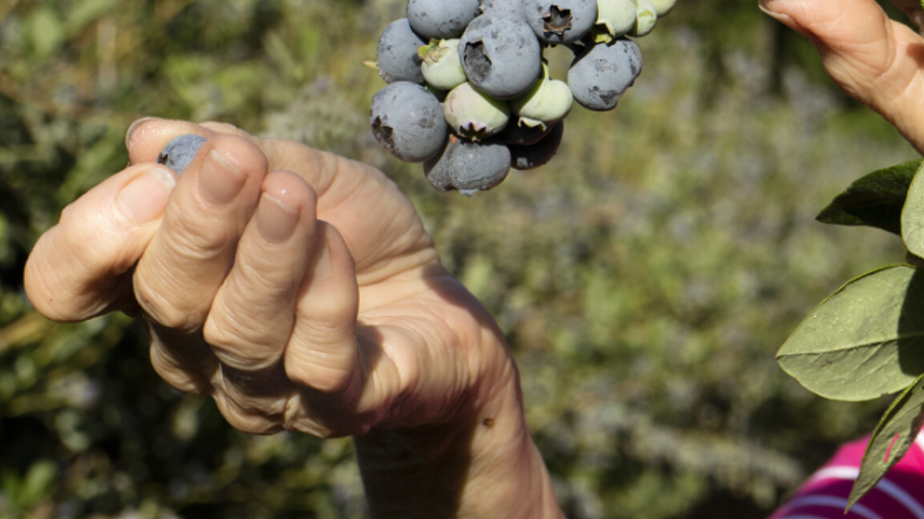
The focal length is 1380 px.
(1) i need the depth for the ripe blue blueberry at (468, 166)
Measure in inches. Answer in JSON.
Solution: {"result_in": 10.0}
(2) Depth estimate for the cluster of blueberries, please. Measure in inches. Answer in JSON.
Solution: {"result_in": 9.6}
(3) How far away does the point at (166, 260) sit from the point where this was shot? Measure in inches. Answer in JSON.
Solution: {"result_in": 9.9}
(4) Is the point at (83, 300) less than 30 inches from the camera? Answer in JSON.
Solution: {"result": true}
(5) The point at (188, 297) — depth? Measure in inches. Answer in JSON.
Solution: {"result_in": 10.0}
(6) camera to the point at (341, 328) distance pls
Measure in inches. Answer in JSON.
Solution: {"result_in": 10.2}
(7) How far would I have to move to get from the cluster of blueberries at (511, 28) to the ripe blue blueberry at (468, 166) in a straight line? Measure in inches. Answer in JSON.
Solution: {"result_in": 1.1}
